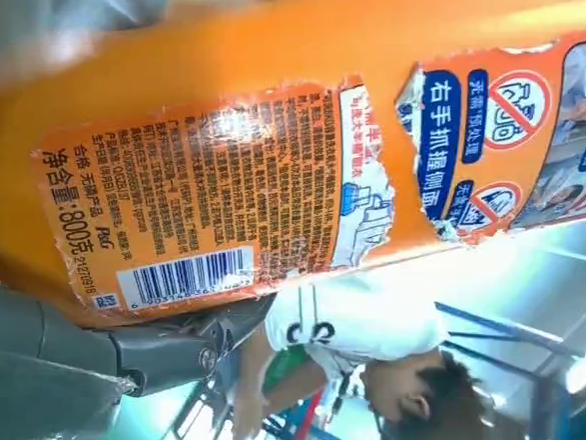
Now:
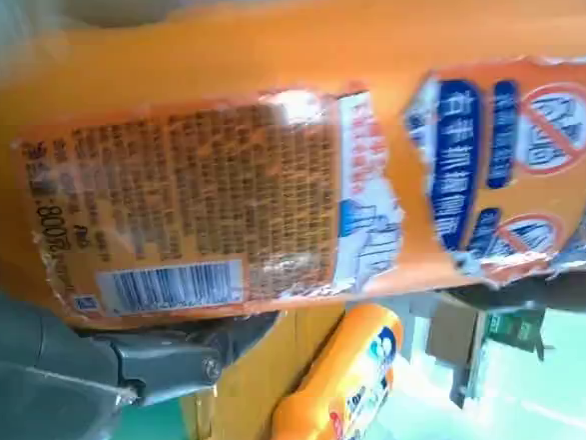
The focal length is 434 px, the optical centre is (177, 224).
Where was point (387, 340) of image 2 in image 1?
hidden
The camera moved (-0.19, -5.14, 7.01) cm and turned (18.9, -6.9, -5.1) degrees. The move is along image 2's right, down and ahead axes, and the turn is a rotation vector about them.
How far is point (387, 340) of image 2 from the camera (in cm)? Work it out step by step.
Match in image 1: hidden, so can't triangulate
Estimated depth ~ 59.3 cm
